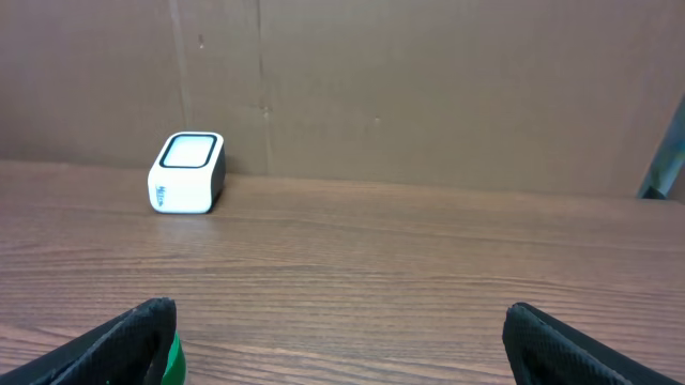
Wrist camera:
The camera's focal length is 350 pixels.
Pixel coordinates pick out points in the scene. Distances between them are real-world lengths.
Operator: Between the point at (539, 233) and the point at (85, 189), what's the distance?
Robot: Roughly 71 cm
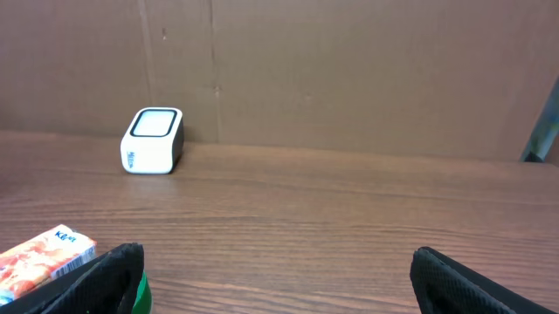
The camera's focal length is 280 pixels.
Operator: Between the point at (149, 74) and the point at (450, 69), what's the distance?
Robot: Roughly 60 cm
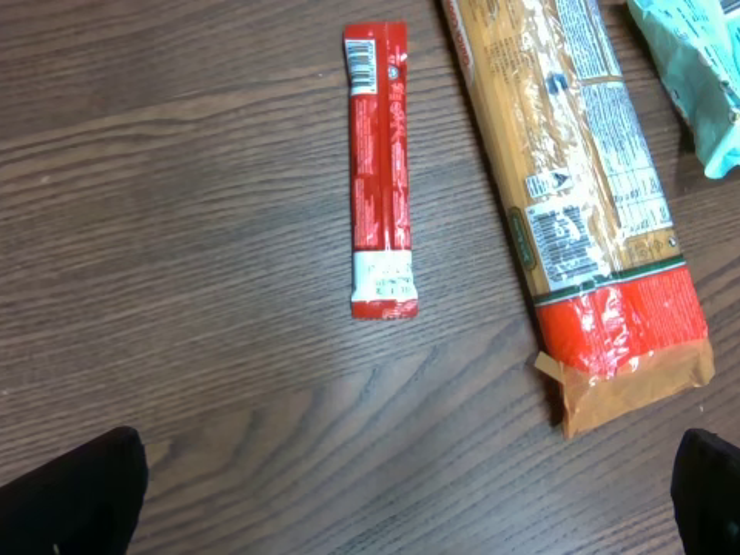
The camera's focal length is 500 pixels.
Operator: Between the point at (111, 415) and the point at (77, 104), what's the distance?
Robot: Roughly 15 cm
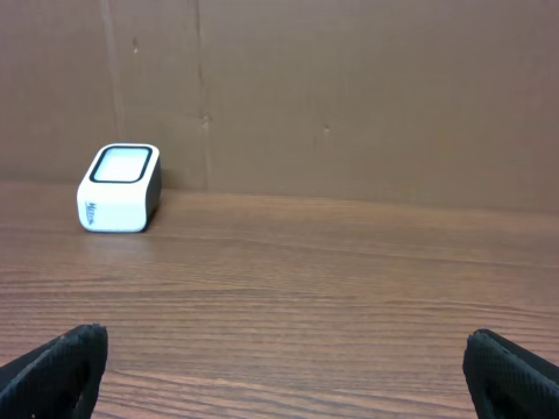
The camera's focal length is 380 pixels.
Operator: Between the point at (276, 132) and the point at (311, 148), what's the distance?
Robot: Roughly 6 cm
